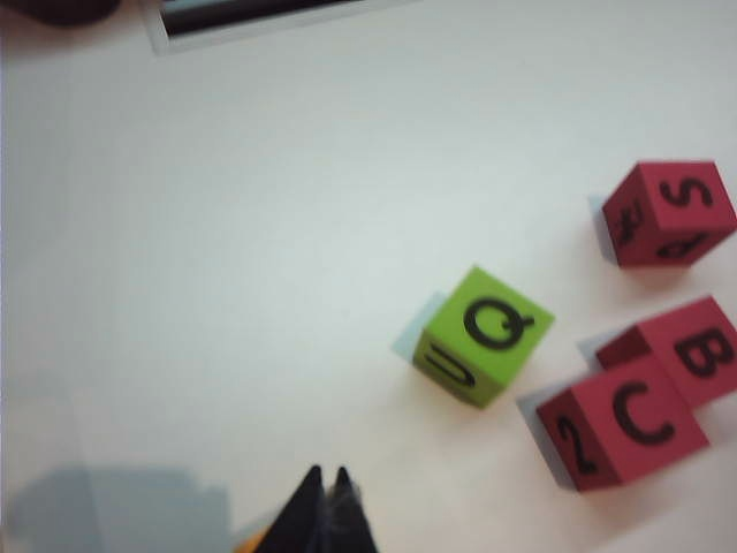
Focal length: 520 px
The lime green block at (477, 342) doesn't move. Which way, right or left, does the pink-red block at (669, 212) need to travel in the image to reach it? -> left
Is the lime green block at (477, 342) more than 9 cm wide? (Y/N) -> N
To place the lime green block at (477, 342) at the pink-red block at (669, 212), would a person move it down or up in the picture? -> up
